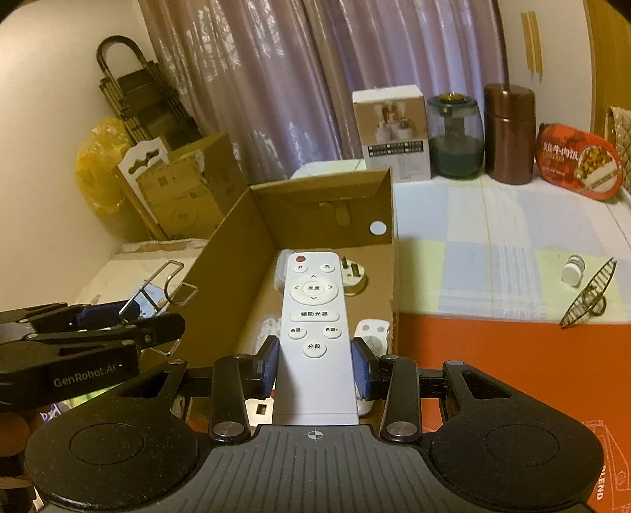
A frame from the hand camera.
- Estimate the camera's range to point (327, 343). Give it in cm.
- 13.7 centimeters
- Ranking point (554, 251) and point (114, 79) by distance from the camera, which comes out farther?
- point (114, 79)
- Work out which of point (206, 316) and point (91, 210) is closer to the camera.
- point (206, 316)
